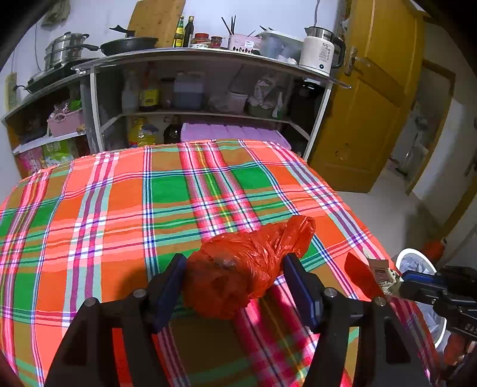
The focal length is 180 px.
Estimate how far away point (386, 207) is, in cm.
126.5
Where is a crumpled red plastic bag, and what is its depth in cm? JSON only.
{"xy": [247, 265], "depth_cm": 10.0}
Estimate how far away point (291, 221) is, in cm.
12.3
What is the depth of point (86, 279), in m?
0.11
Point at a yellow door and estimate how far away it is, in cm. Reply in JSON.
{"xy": [372, 104], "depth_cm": 75.8}
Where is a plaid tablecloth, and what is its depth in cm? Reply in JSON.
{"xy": [119, 208], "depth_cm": 16.6}
